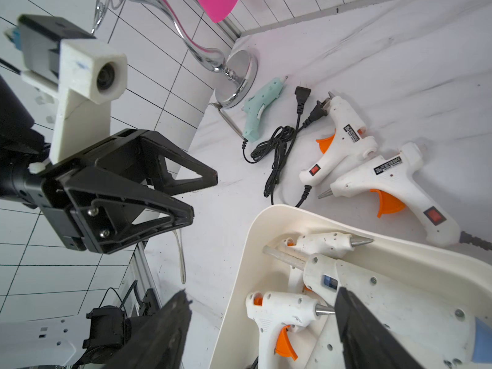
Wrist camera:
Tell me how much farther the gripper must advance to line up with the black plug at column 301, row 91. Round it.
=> 0.35 m or so.
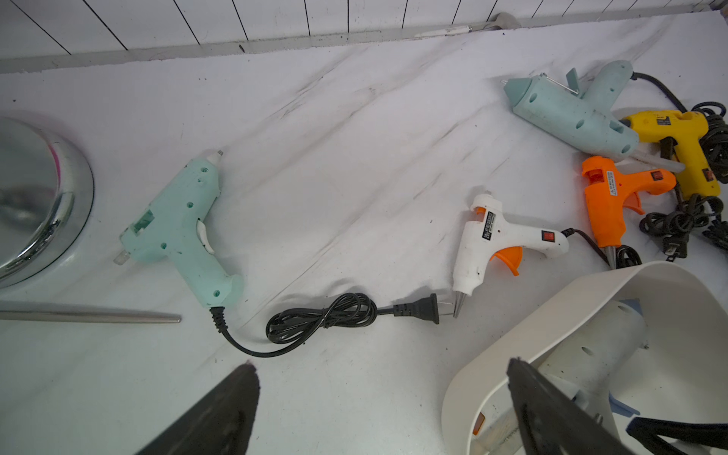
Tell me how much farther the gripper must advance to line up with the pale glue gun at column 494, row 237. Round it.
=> 0.17 m or so.
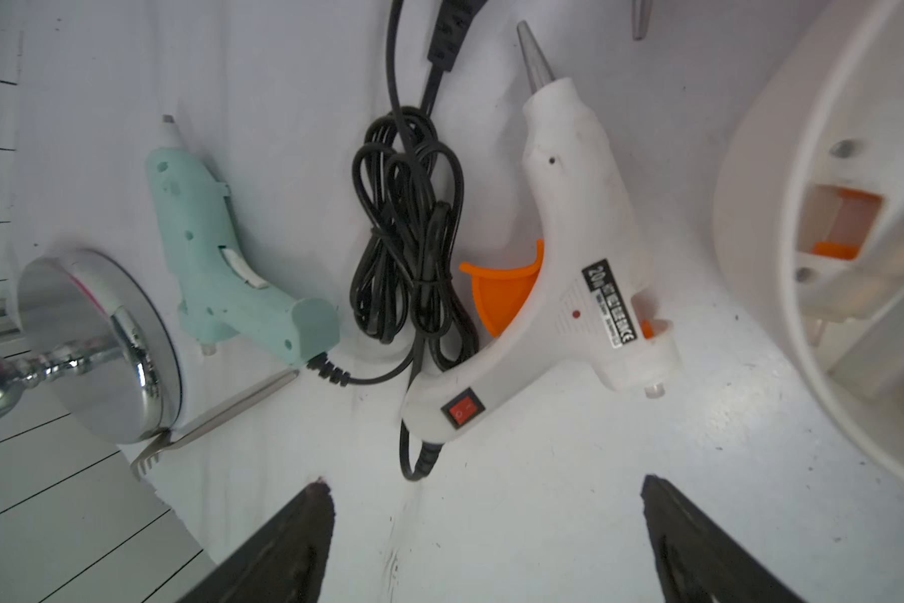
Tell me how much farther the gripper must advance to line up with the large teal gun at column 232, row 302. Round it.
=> 0.09 m or so.
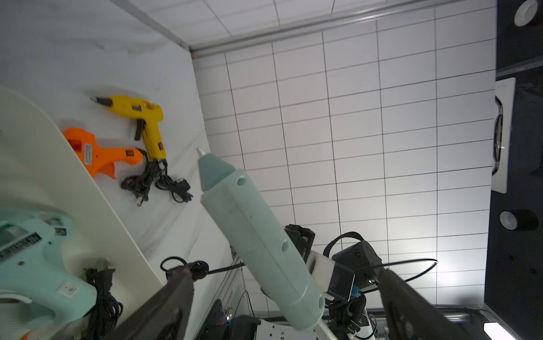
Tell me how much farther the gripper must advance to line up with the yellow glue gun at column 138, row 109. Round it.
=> 0.31 m or so.
